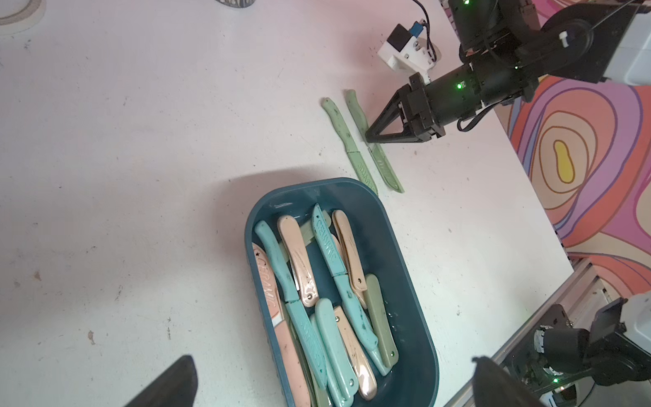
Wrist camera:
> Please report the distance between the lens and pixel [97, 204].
Maybe 25.9 centimetres.
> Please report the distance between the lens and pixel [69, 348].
Roughly 21.9 centimetres.
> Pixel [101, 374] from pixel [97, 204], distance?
Looks like 13.6 centimetres.
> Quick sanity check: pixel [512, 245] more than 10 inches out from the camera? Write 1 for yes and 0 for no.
1
